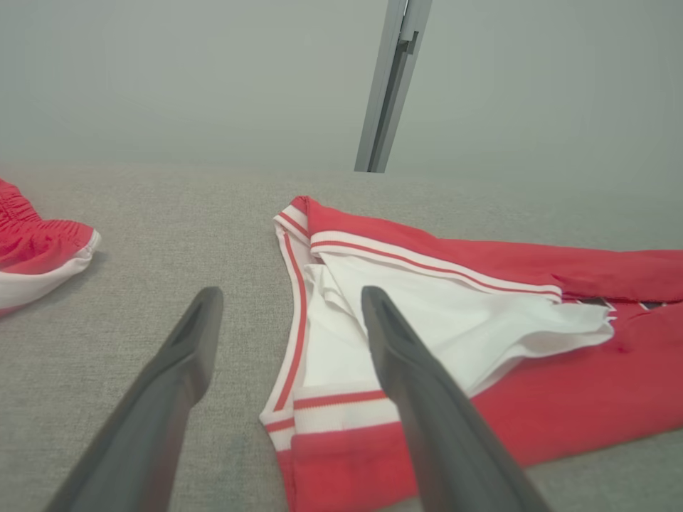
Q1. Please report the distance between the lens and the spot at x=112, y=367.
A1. roughly 15.3 cm

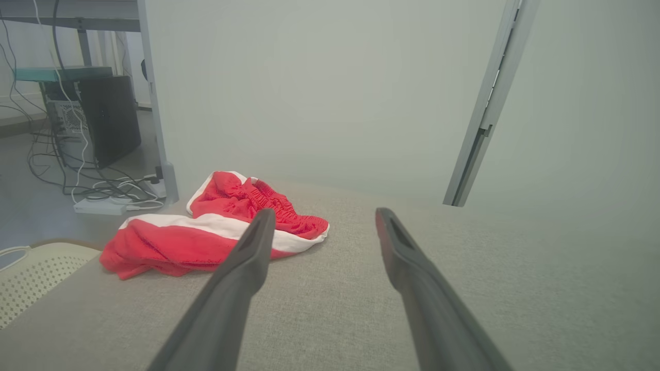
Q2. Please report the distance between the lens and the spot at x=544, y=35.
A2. roughly 58.2 cm

